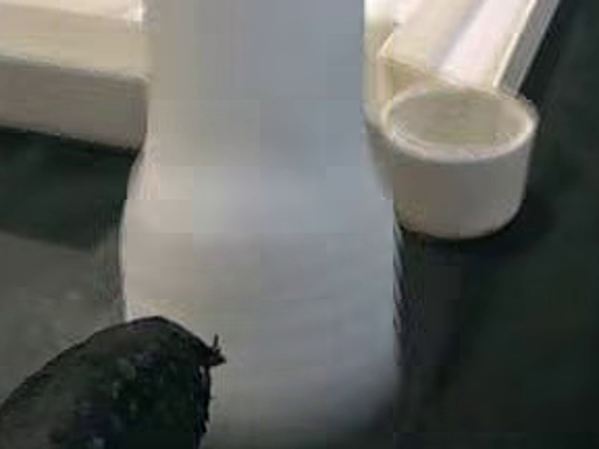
Give me the depth of the point at (510, 275). In centimetres, please.

25.9

From this vantage point, how far off is the point at (310, 190)? In centimetres, please.

20.9

Which object has the greater depth, the point at (581, 265) or the point at (568, 429)?

point at (581, 265)

What's the range from the camera to the point at (439, 17)? In centimetres, please.

39.3

How far into the scene is the point at (223, 169), counting from the camera? In centimetres, please.

20.5

Checking: how far is the point at (446, 402) from my camera right now? In centimetres, please.

22.0

Please give distance of the point at (510, 275) from the point at (223, 169). In centimetres, please.

10.4

If I drew a straight line from the point at (310, 190) to the point at (581, 265), how long would it be? In centimetres, please.

10.1

